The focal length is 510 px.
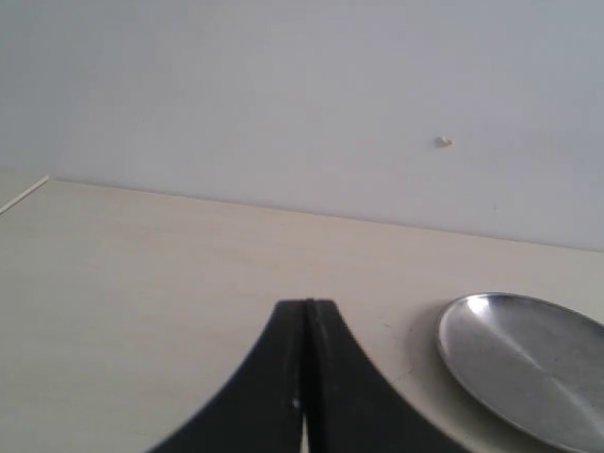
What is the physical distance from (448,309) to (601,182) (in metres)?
0.326

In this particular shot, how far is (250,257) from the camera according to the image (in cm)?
58.8

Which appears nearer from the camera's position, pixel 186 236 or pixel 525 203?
pixel 186 236

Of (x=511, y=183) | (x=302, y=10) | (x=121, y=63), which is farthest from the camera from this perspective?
(x=511, y=183)

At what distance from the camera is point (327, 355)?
0.091 m

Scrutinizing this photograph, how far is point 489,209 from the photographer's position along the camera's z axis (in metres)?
0.699

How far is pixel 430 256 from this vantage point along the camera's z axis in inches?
25.20

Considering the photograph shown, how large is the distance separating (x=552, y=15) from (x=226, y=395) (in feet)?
2.090

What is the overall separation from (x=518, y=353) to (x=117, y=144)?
21.34 inches

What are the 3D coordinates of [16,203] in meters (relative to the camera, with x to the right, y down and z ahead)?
(-0.354, -0.030, 0.643)

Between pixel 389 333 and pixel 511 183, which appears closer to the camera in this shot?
pixel 389 333

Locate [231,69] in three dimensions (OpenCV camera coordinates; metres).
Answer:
(-0.088, -0.195, 0.629)

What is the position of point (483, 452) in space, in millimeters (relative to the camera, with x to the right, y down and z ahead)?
(130, 162, 381)

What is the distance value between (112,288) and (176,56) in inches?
11.67

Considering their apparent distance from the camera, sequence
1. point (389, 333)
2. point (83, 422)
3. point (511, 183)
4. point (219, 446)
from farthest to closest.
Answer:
point (511, 183) → point (389, 333) → point (83, 422) → point (219, 446)

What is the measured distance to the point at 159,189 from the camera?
0.717 meters

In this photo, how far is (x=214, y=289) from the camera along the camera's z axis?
523mm

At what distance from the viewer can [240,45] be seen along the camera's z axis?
61.4cm

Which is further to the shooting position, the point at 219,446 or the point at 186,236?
the point at 186,236

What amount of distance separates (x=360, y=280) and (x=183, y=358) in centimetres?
22.1

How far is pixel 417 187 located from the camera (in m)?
0.691

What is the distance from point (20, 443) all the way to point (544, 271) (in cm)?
57.0

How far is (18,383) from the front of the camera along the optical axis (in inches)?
15.28
